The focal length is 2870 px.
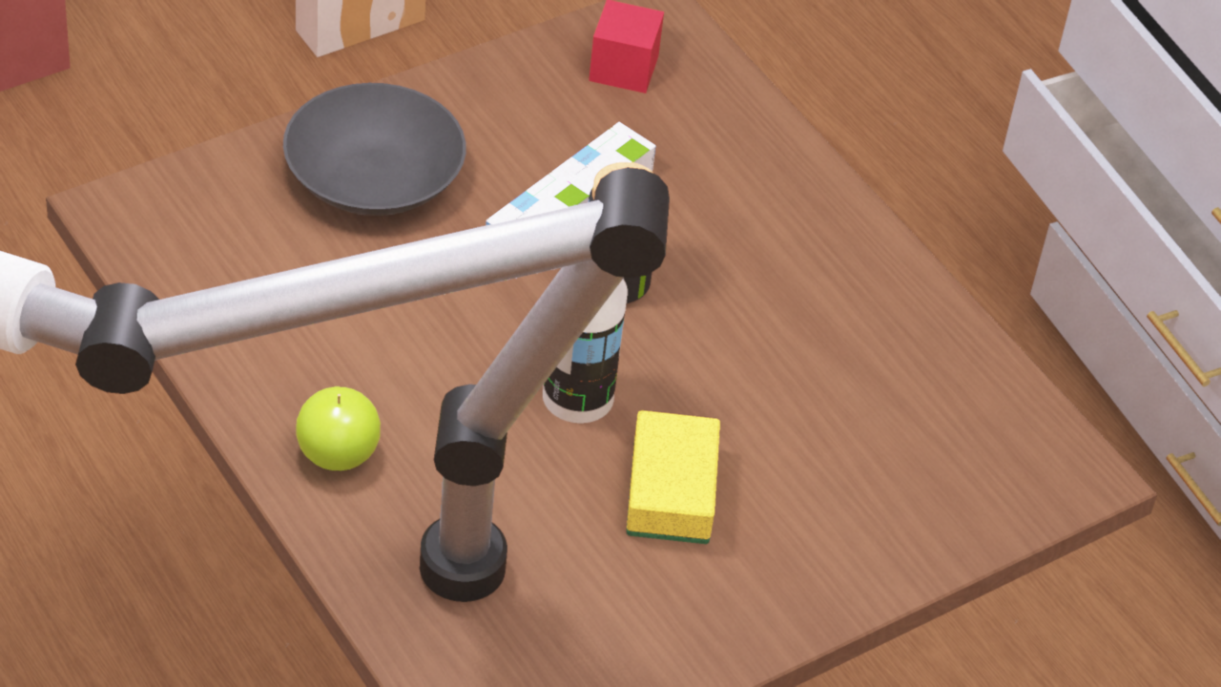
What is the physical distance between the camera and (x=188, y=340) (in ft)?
6.632

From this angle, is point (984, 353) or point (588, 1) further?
point (588, 1)

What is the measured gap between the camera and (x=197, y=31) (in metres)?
4.083

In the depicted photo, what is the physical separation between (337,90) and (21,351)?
0.677 metres

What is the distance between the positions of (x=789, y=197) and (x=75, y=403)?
4.131ft

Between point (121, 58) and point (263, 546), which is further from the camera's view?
point (121, 58)

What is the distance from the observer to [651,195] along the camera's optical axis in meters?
2.033

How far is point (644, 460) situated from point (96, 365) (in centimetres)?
55.0

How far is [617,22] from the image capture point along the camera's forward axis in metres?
2.741

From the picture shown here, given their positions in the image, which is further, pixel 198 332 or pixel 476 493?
pixel 476 493

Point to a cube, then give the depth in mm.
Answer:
[626,46], 2723 mm

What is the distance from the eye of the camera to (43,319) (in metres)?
2.029

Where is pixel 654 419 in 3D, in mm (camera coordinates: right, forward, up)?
(38, 2427, -64)

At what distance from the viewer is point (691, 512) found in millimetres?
2363

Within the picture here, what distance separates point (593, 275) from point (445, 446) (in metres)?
0.217

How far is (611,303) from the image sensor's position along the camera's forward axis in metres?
2.374

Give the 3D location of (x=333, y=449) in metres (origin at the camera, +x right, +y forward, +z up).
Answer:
(-0.229, 2.369, -0.088)

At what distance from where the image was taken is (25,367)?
362.8 cm
